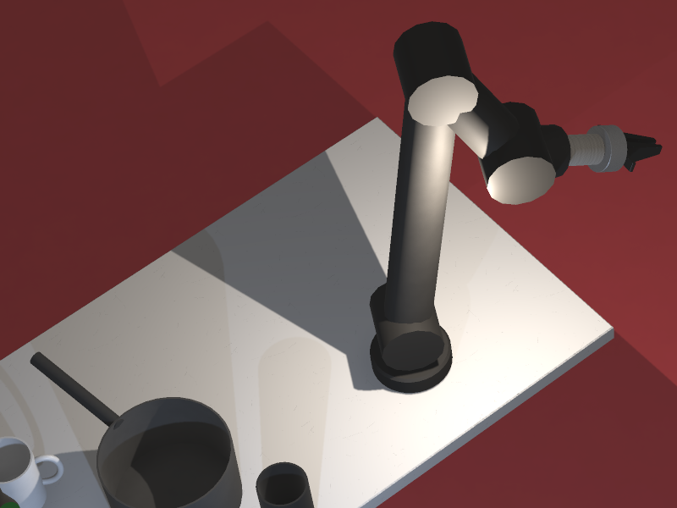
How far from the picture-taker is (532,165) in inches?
123.01

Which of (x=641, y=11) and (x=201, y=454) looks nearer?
(x=201, y=454)

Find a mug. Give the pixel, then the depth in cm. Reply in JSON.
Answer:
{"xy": [24, 472], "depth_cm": 341.2}

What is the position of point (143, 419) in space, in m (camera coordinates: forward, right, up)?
(3.470, -0.288, -0.245)

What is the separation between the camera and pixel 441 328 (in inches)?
140.61

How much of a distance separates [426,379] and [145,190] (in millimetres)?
1491

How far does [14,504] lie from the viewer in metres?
3.13

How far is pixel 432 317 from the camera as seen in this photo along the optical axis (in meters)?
3.48

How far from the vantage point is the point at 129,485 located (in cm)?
349.3

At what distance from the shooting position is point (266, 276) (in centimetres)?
372.0

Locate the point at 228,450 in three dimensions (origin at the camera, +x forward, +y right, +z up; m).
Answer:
(3.467, -0.162, -0.291)

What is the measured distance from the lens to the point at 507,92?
4.93 metres

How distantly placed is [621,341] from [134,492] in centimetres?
133.1

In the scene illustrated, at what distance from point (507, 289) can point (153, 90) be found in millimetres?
1606

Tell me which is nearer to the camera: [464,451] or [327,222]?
[327,222]

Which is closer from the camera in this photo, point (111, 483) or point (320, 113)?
point (111, 483)

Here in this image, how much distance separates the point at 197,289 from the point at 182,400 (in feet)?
1.04

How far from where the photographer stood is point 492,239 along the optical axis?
3715 millimetres
